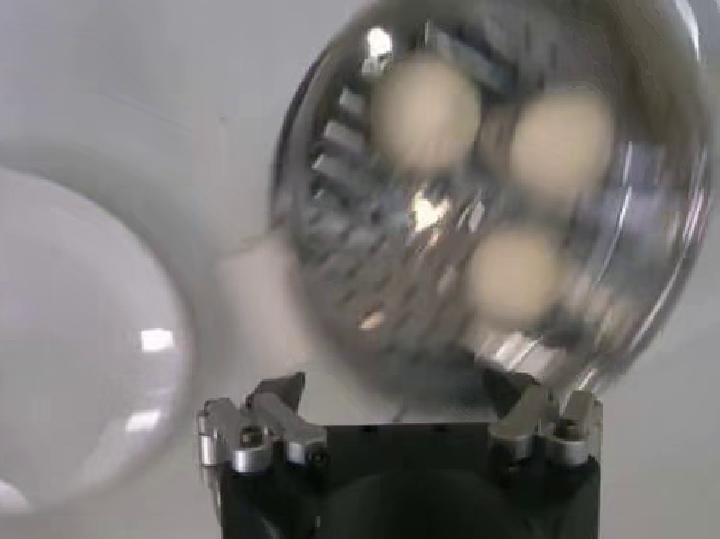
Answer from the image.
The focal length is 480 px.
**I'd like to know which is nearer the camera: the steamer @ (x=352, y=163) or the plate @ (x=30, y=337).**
steamer

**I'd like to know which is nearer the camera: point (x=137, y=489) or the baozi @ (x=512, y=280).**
baozi @ (x=512, y=280)

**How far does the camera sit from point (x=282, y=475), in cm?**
14.4

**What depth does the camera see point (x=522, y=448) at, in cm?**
14.6

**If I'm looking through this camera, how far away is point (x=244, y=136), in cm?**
46.0

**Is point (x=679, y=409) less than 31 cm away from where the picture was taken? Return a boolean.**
false

